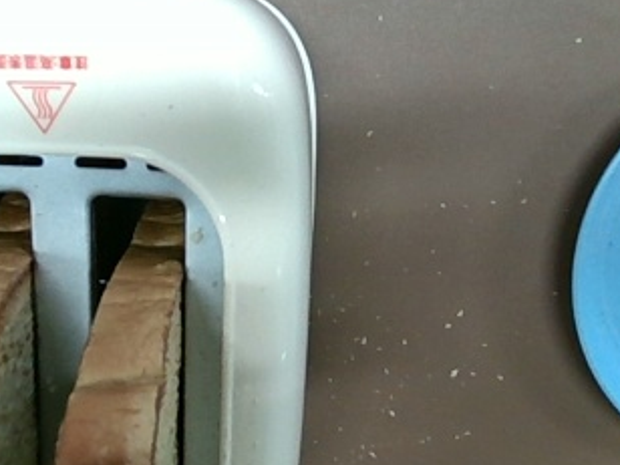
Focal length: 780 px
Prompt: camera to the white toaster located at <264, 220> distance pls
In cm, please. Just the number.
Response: 20.2

